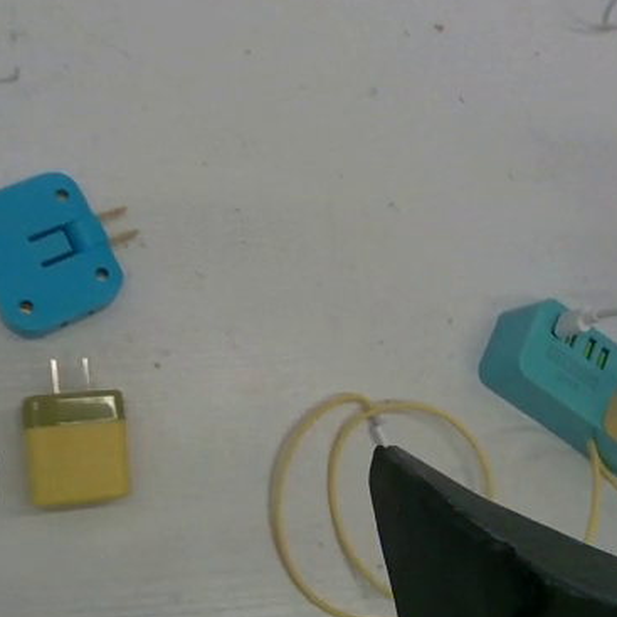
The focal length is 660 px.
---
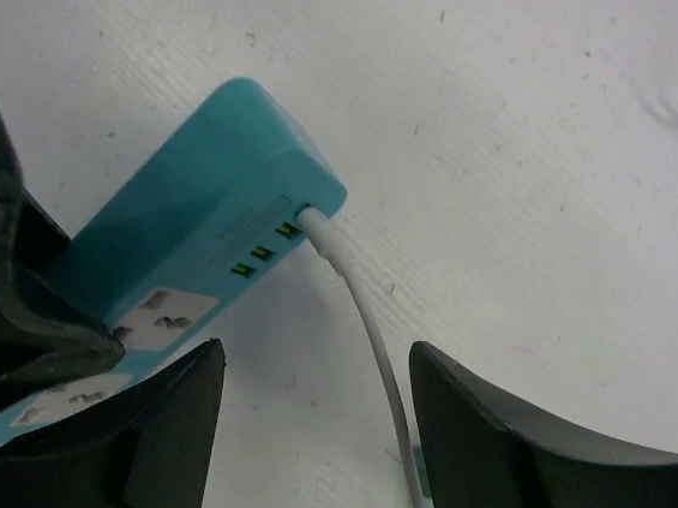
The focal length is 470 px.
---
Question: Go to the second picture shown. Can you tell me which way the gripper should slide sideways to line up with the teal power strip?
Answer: Left

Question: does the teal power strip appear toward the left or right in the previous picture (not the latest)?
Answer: Right

